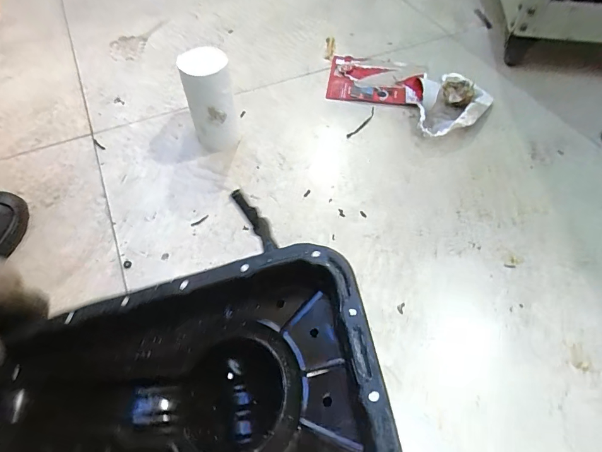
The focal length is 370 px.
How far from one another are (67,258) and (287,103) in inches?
17.93

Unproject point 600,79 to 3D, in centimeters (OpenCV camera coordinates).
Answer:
(66.6, -32.5, 82.1)

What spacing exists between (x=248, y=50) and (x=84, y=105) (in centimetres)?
34.9

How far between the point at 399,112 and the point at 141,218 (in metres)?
0.508

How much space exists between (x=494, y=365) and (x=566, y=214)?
29.3cm

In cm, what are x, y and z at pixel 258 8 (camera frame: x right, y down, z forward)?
(-10.1, -51.5, 87.4)

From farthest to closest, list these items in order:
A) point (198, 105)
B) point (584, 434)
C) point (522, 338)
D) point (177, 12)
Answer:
point (177, 12)
point (198, 105)
point (522, 338)
point (584, 434)

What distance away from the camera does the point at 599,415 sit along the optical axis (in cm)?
40.7

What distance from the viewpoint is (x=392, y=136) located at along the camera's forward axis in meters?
0.661

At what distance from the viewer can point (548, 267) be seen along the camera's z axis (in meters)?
0.515

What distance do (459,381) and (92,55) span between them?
918mm

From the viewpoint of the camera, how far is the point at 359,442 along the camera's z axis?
270mm

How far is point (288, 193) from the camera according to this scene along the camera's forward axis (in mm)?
590

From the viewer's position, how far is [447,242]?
0.539 metres

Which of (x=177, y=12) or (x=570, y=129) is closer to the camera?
(x=570, y=129)

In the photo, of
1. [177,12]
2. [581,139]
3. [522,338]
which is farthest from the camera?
[177,12]

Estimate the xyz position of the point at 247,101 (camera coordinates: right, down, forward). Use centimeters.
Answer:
(-10.5, -24.3, 72.0)

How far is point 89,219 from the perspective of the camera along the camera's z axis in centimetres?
55.6

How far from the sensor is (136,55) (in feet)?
2.598

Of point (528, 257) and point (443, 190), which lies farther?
point (443, 190)

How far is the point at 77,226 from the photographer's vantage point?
54.7 centimetres

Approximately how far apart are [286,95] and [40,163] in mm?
448

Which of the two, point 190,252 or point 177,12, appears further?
point 177,12
